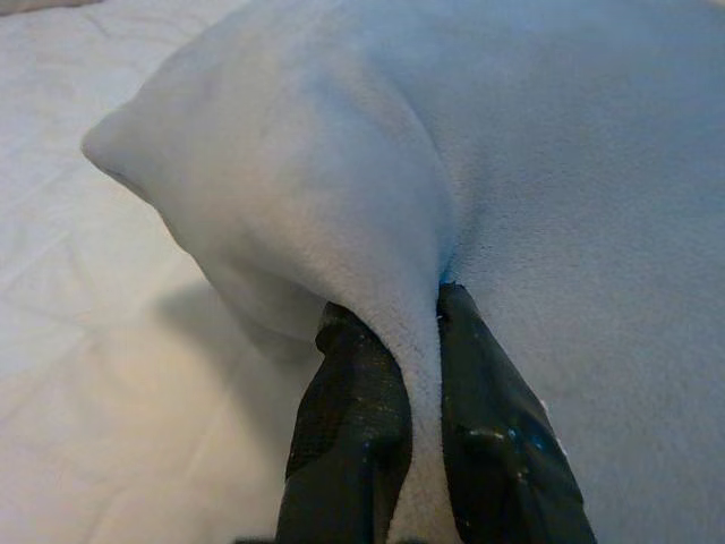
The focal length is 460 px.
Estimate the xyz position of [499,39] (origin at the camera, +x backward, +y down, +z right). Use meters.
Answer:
(-0.119, -0.061, 0.034)

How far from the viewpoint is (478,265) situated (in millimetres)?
102

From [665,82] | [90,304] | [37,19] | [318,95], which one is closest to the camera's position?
[318,95]

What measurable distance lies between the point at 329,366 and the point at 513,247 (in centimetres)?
5.8

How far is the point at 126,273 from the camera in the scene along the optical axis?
15.21 inches

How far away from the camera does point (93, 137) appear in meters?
0.207

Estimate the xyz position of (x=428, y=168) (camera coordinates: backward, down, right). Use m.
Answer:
(-0.094, -0.022, 0.013)

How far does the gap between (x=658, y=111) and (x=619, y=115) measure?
13mm

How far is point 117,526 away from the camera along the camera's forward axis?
0.857ft

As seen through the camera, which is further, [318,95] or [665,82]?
[665,82]

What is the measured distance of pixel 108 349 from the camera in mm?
333

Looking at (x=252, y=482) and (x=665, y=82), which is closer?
(x=665, y=82)

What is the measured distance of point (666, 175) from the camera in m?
0.115

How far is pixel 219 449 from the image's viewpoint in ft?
0.944

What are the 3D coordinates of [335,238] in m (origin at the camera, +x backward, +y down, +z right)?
(-0.071, -0.006, -0.005)

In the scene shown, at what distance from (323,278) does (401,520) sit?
3.6 centimetres

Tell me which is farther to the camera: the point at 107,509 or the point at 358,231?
the point at 107,509

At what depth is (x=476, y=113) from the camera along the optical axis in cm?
10.8

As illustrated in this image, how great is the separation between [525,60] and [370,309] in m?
0.087

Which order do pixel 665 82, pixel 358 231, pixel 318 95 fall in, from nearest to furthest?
1. pixel 358 231
2. pixel 318 95
3. pixel 665 82

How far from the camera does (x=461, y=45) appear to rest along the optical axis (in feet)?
0.380

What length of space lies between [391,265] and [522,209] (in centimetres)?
5.1

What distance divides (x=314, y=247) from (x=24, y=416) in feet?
1.076
